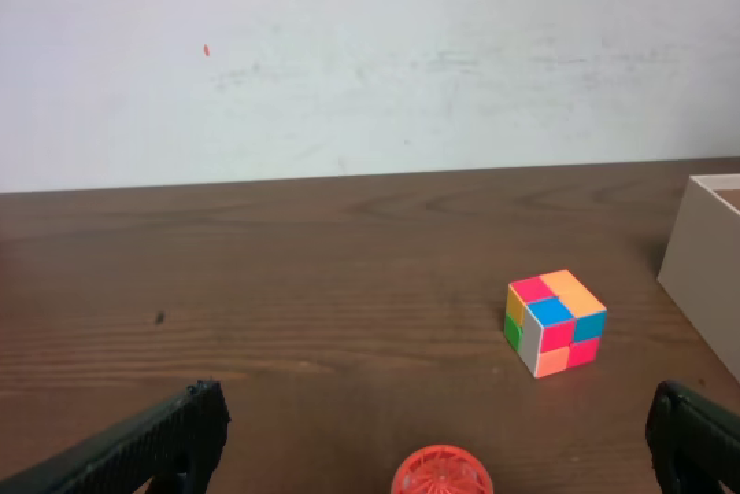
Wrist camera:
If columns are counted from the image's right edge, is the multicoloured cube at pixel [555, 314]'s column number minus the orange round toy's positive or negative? negative
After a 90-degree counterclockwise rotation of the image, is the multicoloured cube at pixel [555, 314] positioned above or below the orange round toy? above
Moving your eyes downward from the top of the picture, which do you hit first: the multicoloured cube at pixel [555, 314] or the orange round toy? the multicoloured cube
